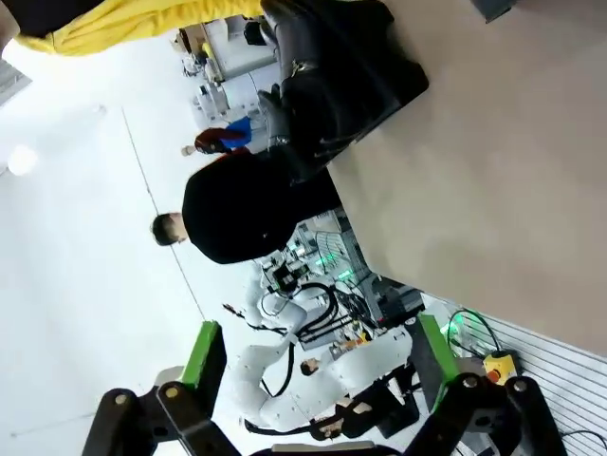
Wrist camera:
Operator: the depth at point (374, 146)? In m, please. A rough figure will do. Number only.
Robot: 0.7
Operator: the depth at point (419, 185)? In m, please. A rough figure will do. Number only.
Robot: 0.6
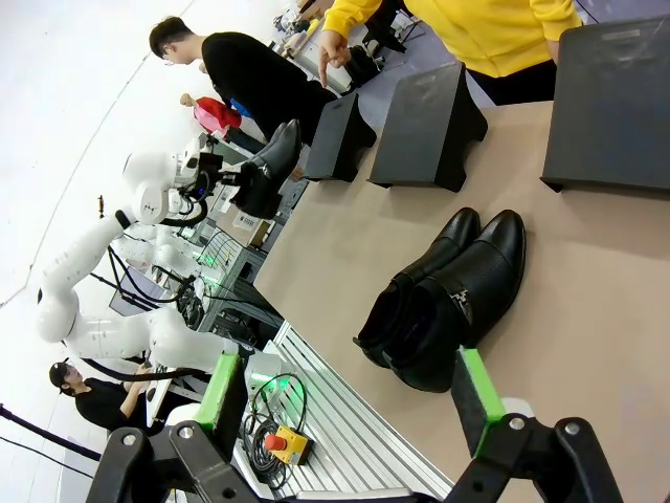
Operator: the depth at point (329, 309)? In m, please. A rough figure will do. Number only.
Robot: 0.8
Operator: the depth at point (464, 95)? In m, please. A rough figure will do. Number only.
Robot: 0.6
